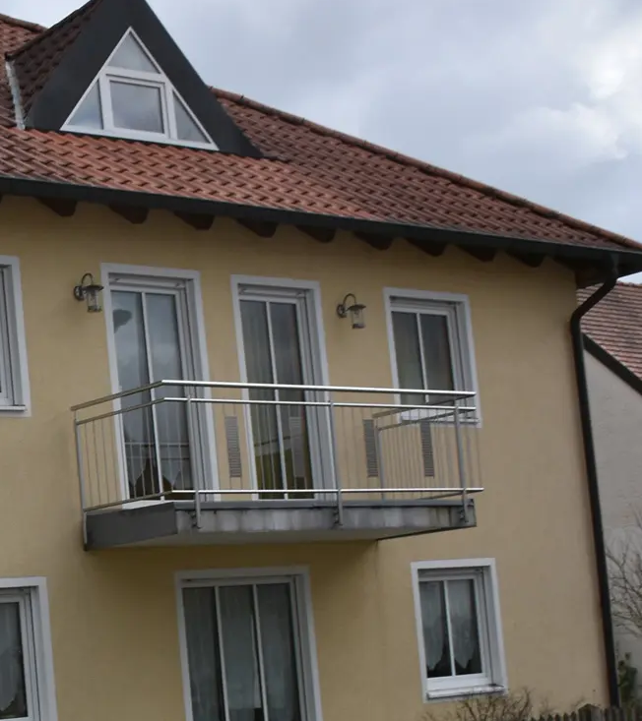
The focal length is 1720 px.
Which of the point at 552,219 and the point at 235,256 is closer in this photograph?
the point at 235,256

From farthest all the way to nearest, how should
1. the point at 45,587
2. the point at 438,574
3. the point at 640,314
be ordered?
the point at 640,314, the point at 438,574, the point at 45,587

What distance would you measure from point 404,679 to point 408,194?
5289 mm

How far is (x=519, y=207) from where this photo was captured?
19903 mm

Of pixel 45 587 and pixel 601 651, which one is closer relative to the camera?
pixel 45 587

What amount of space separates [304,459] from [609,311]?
11.9m

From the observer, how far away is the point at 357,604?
16.8m

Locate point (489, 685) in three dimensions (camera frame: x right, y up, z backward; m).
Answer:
(1.73, -3.33, -17.62)

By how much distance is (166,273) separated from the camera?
52.4 ft

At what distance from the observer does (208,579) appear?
15.9 metres

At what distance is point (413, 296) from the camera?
705 inches

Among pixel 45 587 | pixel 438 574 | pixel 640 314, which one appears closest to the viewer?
pixel 45 587

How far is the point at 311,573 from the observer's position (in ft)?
54.3

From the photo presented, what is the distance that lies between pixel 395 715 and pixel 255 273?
4.53m

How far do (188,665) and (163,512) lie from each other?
1.99 metres

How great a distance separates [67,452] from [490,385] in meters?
5.26

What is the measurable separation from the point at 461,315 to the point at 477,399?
3.07 ft

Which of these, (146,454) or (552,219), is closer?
(146,454)

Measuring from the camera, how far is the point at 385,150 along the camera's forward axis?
817 inches

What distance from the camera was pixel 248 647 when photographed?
1611cm

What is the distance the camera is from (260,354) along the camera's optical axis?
16713 millimetres

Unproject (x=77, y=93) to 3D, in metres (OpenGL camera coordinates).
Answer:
(-2.40, 2.63, -16.90)

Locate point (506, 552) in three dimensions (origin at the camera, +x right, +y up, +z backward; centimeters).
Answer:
(195, -201, -1803)
